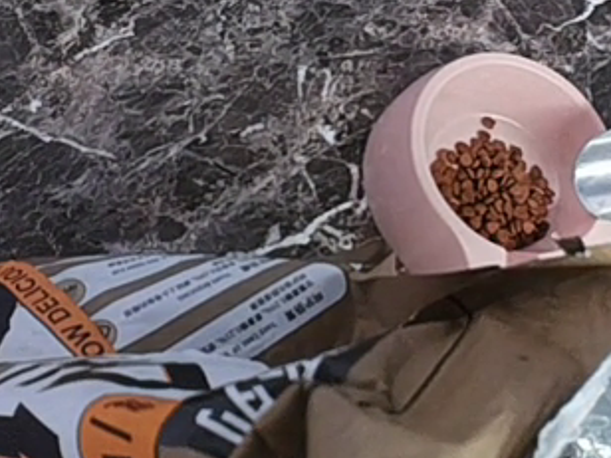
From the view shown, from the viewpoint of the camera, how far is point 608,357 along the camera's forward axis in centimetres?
7.8

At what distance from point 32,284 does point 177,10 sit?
271mm

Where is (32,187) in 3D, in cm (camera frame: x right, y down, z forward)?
(-16.0, -2.2, 37.8)

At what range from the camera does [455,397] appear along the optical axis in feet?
0.264

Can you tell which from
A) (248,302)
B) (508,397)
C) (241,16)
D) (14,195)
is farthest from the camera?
(241,16)

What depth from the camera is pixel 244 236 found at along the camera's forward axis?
15.44 inches

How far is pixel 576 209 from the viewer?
0.406 m

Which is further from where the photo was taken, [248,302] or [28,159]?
[28,159]

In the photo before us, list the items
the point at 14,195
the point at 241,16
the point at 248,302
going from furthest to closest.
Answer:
the point at 241,16
the point at 14,195
the point at 248,302

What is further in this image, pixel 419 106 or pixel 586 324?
pixel 419 106

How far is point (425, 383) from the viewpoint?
0.084 meters

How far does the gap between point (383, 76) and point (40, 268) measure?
11.15 inches

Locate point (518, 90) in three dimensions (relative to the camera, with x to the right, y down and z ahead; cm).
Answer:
(13.7, -8.7, 41.5)

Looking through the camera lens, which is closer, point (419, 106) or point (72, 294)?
point (72, 294)

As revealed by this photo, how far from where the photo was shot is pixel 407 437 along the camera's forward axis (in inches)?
2.86

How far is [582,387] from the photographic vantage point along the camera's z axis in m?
0.075

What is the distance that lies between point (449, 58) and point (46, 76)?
10.63 inches

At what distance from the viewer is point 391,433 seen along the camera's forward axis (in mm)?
73

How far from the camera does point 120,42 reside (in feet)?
1.364

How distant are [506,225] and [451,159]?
5.4 cm

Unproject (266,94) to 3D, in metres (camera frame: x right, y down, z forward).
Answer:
(-0.024, -0.085, 0.422)

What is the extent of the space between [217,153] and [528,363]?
13.28 inches
